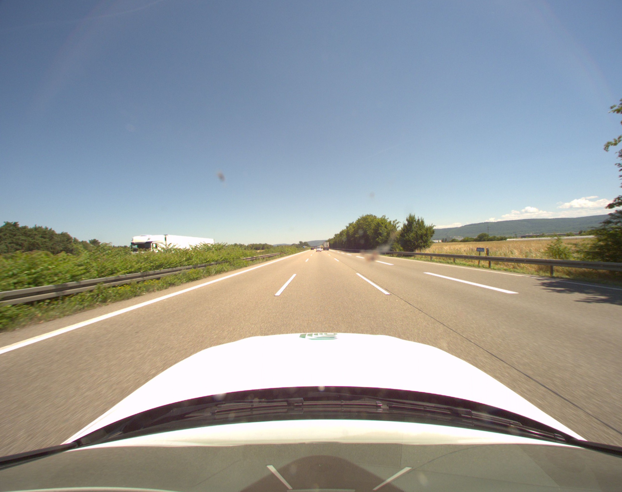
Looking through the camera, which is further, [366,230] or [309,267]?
[366,230]

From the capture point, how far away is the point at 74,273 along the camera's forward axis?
6177 mm

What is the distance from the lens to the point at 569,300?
240 inches

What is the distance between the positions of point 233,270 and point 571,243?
63.1 ft

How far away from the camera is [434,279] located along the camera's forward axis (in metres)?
10.6

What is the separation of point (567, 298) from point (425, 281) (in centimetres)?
410

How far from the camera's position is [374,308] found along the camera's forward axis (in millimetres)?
5807

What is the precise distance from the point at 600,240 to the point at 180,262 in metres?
19.6

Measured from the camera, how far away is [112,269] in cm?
747

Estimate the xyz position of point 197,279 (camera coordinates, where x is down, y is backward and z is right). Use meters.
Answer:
(1.76, -11.76, -5.97)

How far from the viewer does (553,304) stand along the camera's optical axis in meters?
5.77

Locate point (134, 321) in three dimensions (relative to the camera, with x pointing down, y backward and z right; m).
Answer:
(1.61, -4.92, -3.83)

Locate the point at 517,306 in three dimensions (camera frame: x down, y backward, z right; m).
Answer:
(1.49, -5.62, 4.88)

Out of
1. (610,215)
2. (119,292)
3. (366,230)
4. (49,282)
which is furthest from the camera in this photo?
(366,230)

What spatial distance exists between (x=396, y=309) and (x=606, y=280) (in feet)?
34.2

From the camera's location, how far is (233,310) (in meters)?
5.71

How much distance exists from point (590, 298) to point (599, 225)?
23.2 feet

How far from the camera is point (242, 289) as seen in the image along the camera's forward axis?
859 cm

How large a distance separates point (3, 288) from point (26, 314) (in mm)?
662

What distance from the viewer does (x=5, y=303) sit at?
4.67 meters

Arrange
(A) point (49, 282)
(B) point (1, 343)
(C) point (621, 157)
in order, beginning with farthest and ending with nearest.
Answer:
(C) point (621, 157)
(A) point (49, 282)
(B) point (1, 343)

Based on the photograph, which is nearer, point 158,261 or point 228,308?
point 228,308

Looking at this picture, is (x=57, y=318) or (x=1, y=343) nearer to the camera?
(x=1, y=343)
